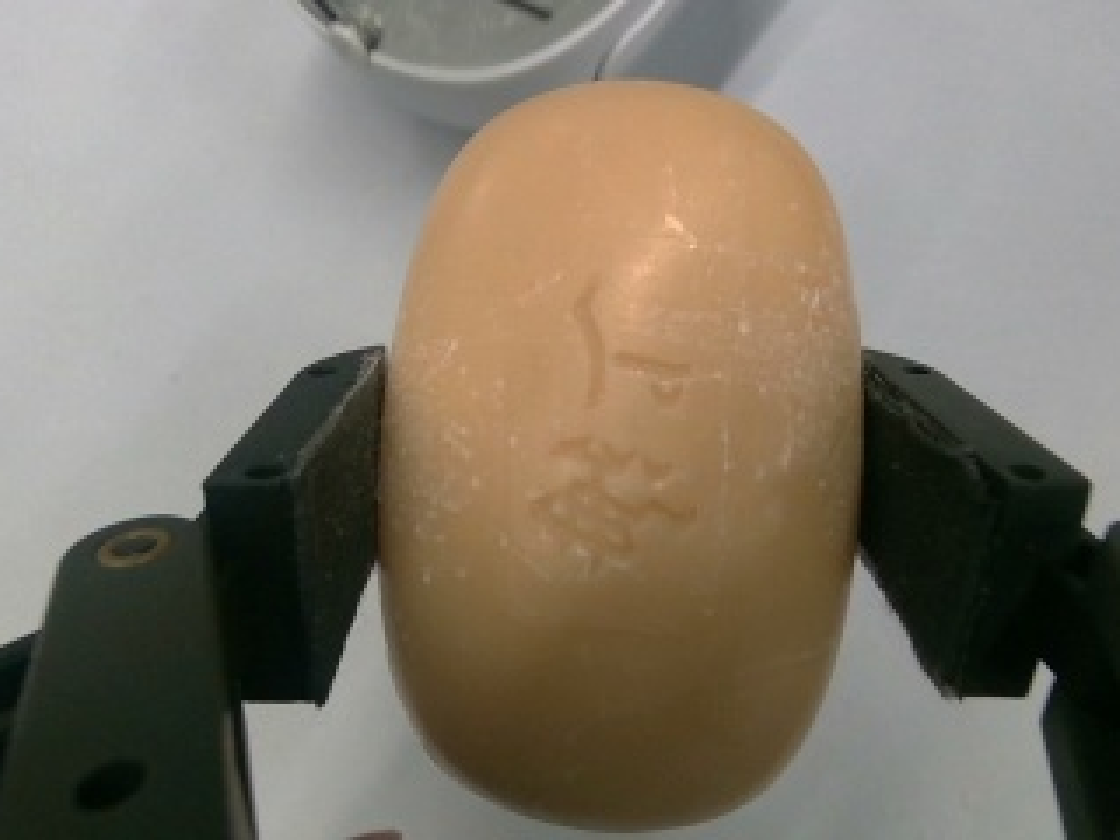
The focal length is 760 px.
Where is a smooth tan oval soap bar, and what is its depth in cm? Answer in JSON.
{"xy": [621, 411], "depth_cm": 8.0}
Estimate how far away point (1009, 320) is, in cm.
18.4
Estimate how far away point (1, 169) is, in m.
0.198
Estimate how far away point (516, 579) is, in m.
0.080
